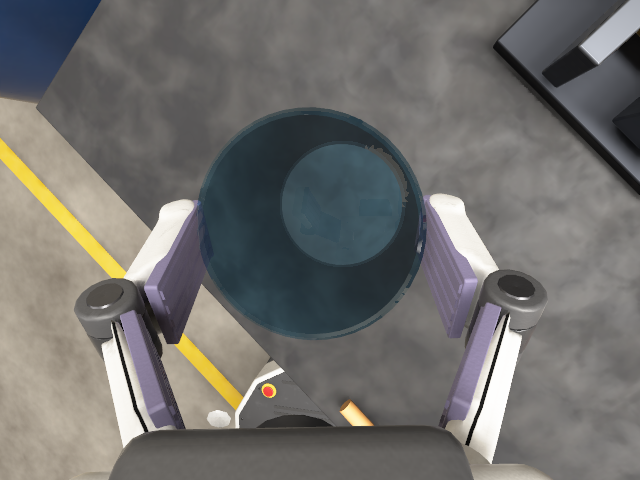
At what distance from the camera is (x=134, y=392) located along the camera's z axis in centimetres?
7.7

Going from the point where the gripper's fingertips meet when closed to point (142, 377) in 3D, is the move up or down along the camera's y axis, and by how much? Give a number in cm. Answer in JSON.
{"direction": "down", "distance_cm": 2.9}

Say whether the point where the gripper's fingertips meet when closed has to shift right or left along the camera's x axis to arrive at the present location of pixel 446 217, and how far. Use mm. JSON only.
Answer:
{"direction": "right", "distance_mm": 42}

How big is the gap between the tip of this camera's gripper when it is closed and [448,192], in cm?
22.9

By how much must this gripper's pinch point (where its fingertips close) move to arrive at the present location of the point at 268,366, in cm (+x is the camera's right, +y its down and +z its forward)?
(-16.6, 41.4, 112.0)

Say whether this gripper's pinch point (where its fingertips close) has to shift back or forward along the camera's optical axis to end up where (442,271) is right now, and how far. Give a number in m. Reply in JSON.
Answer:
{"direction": "back", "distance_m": 0.021}

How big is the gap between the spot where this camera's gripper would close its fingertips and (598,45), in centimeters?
21.1

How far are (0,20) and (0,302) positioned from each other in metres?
1.581

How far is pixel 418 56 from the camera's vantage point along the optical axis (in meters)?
0.317

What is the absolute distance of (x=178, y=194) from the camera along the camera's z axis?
15.38 inches

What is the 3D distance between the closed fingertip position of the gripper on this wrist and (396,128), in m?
0.228

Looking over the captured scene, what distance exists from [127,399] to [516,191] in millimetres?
322

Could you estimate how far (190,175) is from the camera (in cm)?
38.4

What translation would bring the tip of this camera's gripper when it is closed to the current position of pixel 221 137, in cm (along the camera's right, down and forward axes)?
(-9.2, -9.7, 23.3)

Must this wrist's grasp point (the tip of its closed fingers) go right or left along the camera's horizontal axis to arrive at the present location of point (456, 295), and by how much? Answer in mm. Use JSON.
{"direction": "right", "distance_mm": 40}

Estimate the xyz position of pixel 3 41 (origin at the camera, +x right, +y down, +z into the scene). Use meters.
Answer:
(-0.533, -0.334, 0.648)

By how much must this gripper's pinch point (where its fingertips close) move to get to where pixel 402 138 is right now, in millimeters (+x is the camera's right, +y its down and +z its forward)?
(74, -86, 196)

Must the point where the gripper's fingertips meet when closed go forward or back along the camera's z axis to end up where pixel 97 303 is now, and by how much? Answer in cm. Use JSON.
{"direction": "back", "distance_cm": 4.2}

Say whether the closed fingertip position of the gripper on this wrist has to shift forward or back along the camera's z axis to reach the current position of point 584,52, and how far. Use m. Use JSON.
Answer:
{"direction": "forward", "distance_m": 0.084}

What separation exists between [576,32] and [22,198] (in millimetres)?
1939
